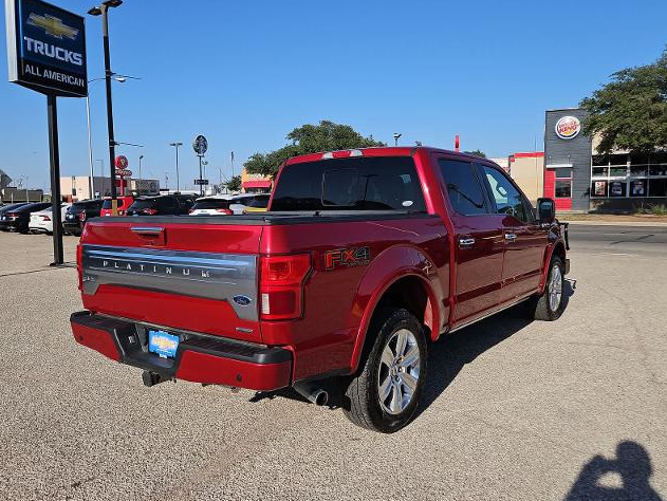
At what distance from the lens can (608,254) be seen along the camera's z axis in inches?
561

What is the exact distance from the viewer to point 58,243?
12611mm

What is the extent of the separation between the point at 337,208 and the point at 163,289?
1909 mm

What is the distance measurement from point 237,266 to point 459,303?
84.3 inches

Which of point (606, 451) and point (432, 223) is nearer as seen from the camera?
point (606, 451)

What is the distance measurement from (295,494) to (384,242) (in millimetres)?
1518

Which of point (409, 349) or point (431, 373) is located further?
point (431, 373)

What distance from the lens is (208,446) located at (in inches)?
137

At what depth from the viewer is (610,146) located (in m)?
31.1

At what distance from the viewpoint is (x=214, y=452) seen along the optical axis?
339cm

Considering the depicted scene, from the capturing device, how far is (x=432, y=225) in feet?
13.3

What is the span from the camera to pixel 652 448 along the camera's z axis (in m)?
3.38

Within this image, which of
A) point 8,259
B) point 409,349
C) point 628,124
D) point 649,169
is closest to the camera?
point 409,349

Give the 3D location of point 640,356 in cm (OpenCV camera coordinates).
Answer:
(289, 100, 525)

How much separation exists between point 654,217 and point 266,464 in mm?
34392

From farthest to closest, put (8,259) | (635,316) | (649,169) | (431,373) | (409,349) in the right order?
1. (649,169)
2. (8,259)
3. (635,316)
4. (431,373)
5. (409,349)

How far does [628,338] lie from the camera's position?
590 cm

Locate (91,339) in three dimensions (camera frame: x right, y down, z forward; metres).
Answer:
(-1.63, 0.60, 3.76)

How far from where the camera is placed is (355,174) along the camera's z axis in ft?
15.8

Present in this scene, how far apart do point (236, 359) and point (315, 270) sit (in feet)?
2.03

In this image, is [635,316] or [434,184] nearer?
[434,184]

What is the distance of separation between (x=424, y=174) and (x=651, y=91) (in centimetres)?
3101

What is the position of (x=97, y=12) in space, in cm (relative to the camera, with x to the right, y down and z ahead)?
(-767, -775, 1812)
